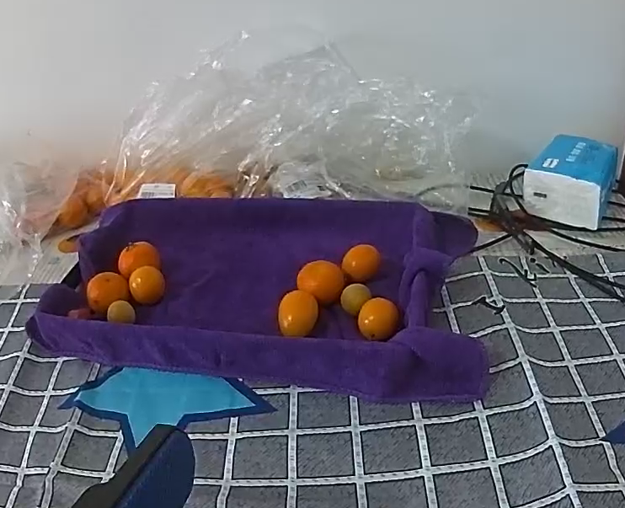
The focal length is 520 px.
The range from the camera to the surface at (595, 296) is 16.4 inches.
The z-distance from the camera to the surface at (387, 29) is 23.1 inches.
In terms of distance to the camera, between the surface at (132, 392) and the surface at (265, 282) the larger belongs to the surface at (265, 282).
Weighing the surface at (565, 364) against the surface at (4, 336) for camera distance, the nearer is the surface at (565, 364).
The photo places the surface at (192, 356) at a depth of 15.0 inches.
